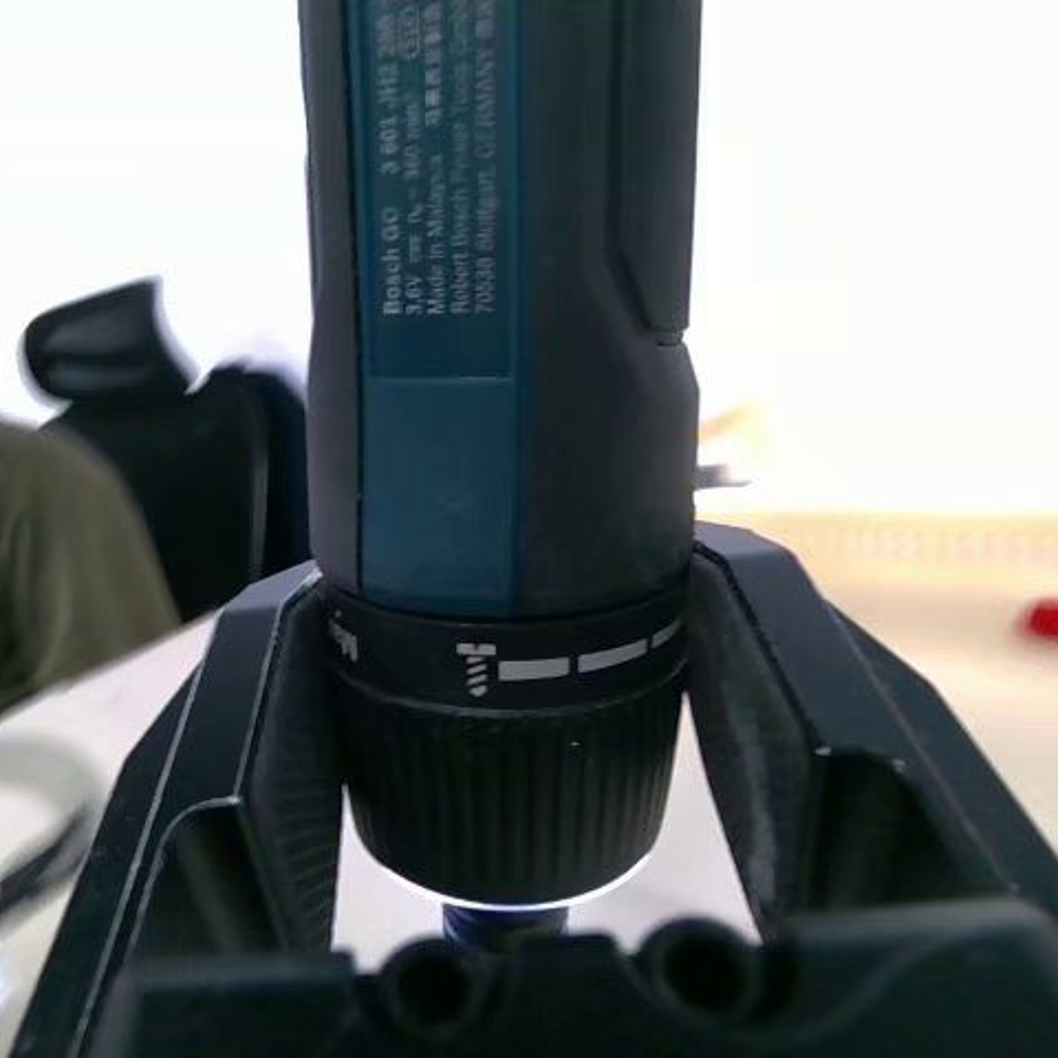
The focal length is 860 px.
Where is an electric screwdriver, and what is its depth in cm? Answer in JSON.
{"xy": [505, 402], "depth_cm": 7.0}
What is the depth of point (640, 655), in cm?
7.9
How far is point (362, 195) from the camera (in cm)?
6.8
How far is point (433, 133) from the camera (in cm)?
6.5
